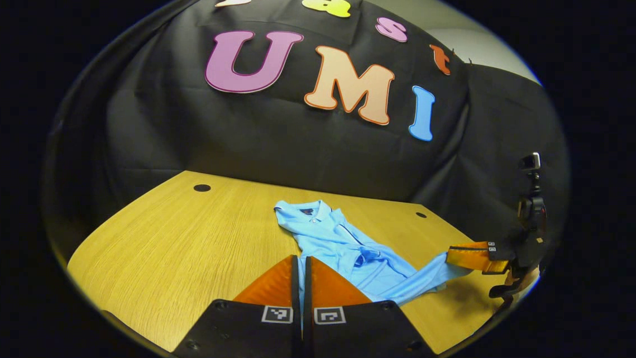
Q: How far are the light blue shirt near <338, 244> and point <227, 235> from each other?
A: 203 millimeters
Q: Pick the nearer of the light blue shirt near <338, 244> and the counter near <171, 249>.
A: the counter
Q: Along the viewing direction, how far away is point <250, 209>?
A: 400 millimeters
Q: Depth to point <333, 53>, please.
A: 492 millimeters
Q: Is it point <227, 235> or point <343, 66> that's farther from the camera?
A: point <343, 66>
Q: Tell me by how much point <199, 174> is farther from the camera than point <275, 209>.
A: 119 millimeters
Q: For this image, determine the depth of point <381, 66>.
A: 539 millimeters
